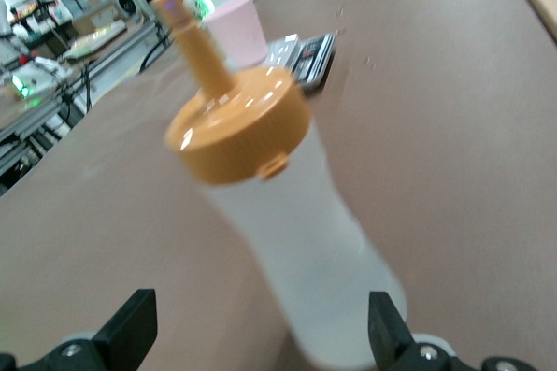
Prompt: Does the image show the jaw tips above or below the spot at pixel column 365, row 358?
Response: above

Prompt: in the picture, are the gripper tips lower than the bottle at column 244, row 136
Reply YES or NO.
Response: YES

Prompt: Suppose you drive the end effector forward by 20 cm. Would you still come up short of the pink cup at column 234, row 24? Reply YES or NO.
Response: YES

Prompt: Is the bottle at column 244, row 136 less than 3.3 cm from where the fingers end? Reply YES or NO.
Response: NO

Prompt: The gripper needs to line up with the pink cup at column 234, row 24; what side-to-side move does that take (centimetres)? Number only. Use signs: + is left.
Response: +6.0

